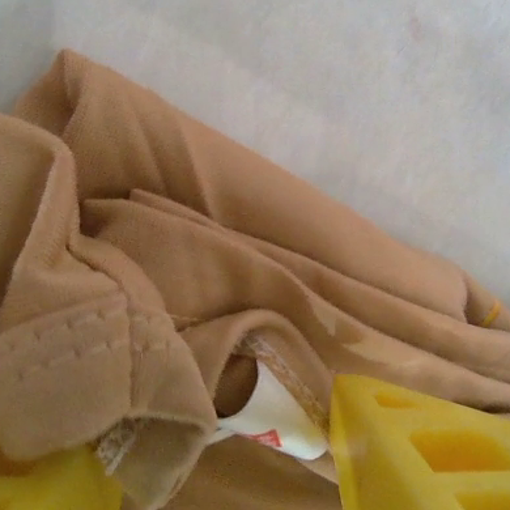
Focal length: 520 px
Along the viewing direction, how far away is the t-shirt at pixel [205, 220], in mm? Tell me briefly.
88 mm from the camera.
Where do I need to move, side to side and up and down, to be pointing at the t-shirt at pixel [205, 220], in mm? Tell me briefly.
4 mm left and 32 mm up, roughly.
